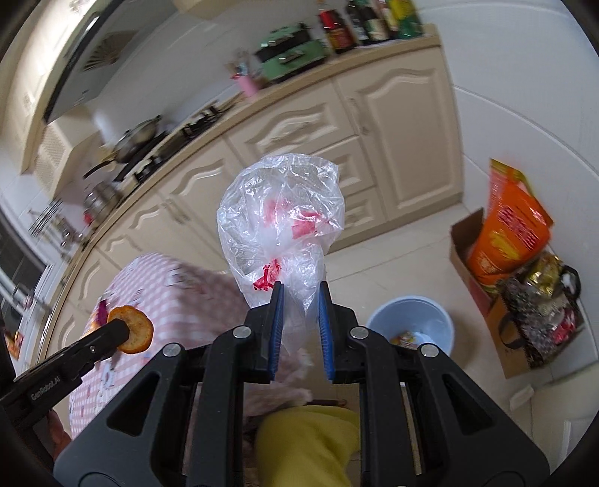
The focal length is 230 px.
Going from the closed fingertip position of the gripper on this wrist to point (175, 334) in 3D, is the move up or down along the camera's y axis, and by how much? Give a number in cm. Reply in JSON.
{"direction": "down", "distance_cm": 8.8}

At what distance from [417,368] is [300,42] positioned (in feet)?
2.867

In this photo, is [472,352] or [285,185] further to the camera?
[472,352]

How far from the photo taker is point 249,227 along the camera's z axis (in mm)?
136

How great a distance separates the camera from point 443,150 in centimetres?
75.0

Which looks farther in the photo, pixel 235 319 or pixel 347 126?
pixel 347 126

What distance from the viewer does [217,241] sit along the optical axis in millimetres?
1052

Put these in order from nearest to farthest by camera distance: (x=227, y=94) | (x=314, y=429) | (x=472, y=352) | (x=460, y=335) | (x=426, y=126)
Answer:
(x=314, y=429) < (x=472, y=352) < (x=460, y=335) < (x=426, y=126) < (x=227, y=94)

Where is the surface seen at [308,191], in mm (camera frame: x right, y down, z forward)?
(4, -21, 124)

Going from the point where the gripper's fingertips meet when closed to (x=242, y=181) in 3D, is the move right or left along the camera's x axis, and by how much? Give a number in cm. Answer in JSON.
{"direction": "left", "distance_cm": 3.9}

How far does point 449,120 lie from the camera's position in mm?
660

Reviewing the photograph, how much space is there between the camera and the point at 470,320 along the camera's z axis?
62.1 cm

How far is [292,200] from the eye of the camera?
12.6 cm

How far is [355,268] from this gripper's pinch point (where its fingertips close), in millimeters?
940

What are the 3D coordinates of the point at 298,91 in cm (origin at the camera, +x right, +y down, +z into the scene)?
(-0.9, -42.7, 62.1)

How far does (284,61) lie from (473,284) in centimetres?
96.9

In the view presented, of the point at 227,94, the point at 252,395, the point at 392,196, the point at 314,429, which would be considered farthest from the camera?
the point at 227,94

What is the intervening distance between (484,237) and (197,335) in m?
0.792

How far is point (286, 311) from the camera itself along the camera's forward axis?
0.373 ft

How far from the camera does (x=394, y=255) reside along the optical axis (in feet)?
3.175

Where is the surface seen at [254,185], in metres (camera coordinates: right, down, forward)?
(-0.029, -0.028, 0.140)

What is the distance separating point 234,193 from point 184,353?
104 mm

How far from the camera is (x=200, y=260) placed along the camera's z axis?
1148 millimetres

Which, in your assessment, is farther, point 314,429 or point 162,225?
point 162,225

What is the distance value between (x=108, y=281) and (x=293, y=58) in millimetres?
1580

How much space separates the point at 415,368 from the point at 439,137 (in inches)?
35.72

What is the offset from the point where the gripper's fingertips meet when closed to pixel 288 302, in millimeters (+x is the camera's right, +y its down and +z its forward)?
(-8, 0, -15)
